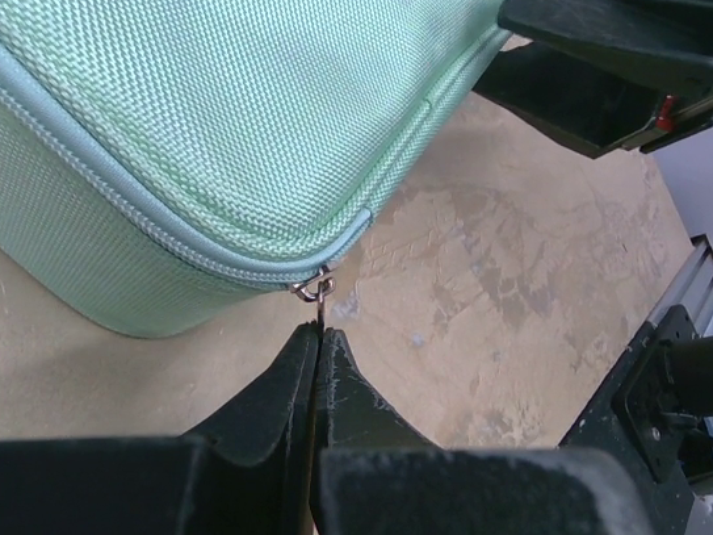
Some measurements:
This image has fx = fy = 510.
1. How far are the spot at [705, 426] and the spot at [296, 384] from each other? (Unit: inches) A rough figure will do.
About 20 in apart.
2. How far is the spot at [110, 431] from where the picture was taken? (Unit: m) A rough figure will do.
I'd estimate 0.16 m.
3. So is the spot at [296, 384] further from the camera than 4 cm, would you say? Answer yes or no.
yes
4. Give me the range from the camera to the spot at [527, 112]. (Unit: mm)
The spot at [527, 112] sits about 253 mm away.
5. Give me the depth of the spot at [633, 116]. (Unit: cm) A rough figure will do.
23 cm or so.
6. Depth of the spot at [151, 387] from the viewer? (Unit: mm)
About 176 mm from the camera.
